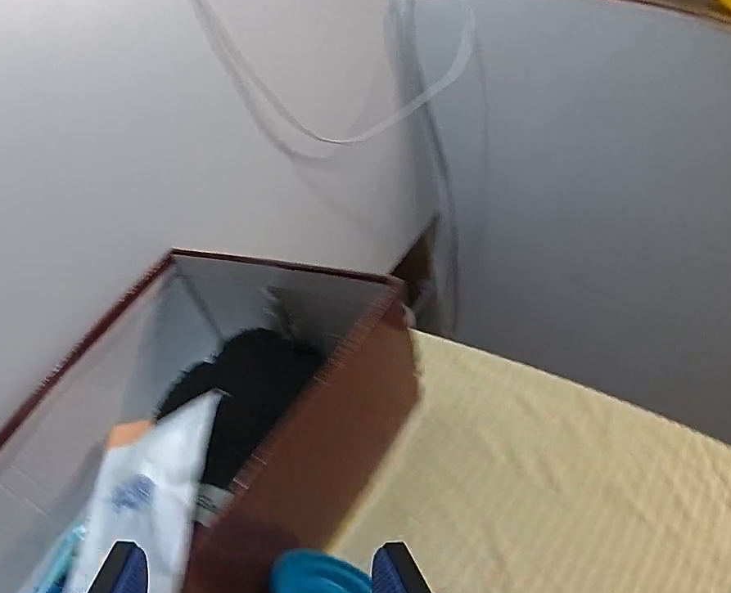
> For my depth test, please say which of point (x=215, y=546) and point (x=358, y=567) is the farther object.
point (x=358, y=567)
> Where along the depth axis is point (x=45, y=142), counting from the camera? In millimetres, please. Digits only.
261
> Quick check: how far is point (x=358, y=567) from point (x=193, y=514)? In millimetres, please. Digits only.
106
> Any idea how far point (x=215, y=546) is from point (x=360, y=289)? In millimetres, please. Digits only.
158
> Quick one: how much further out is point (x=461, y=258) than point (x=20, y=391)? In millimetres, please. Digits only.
506
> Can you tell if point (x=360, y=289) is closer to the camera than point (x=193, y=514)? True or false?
false
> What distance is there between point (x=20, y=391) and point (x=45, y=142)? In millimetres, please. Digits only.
164
